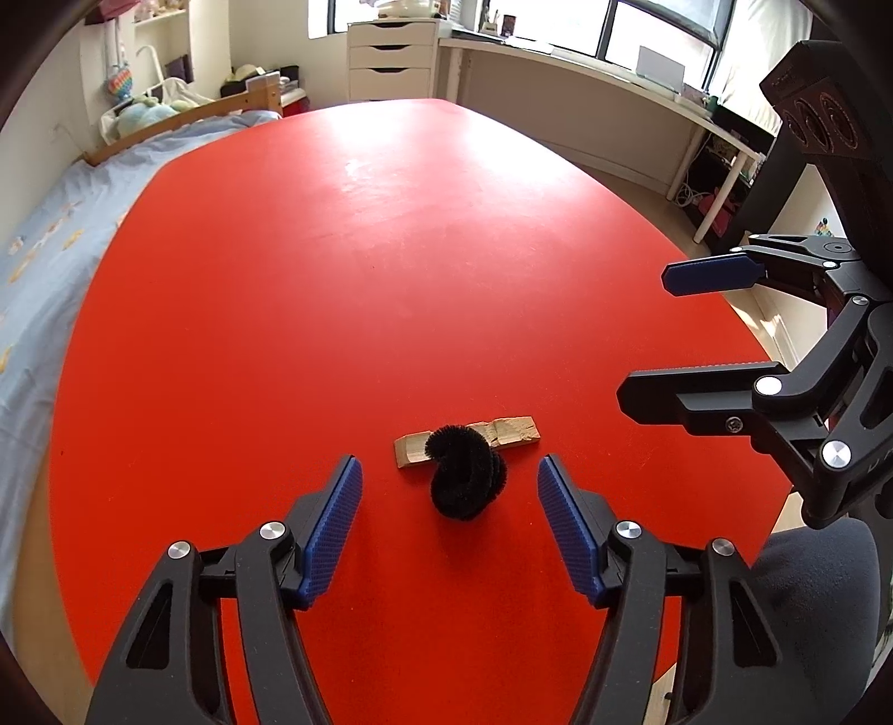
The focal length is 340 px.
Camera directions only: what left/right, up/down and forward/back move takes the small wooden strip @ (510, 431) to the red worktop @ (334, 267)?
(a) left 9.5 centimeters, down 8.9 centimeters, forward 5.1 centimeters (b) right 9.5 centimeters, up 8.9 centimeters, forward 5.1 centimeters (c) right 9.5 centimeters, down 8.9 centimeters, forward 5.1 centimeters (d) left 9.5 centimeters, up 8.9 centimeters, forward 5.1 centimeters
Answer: (d) left 9.5 centimeters, up 8.9 centimeters, forward 5.1 centimeters
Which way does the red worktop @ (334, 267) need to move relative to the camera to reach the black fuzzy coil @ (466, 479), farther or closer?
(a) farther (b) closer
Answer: (b) closer
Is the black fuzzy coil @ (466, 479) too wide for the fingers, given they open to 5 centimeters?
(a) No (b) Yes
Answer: (a) No
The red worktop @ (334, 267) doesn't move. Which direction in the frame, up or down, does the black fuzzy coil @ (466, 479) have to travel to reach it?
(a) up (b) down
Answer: (a) up
